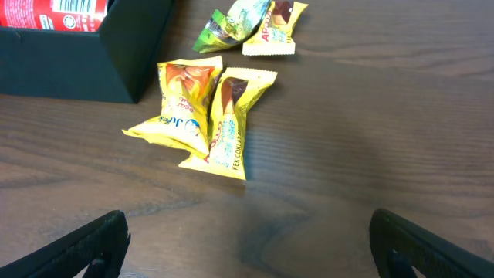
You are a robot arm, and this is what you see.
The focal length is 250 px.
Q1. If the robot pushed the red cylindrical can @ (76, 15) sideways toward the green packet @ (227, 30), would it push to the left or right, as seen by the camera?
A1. right

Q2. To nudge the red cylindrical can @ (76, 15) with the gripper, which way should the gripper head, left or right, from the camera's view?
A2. left

